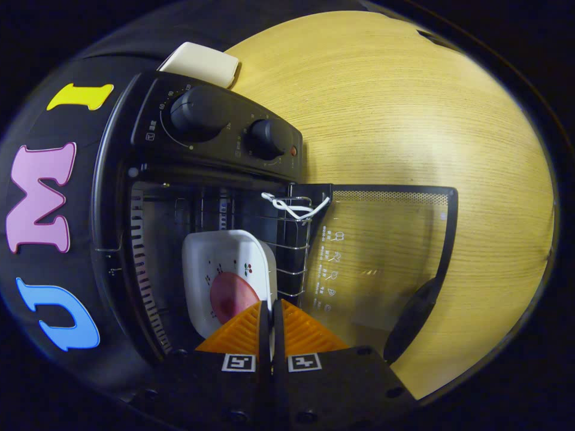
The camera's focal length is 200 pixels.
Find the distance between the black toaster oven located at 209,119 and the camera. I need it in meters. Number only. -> 0.090
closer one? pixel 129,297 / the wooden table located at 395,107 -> pixel 129,297
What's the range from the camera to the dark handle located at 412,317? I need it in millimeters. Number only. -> 121
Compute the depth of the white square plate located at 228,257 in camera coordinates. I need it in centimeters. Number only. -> 17.8
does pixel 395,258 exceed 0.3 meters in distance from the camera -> no
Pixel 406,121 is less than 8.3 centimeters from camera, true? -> no
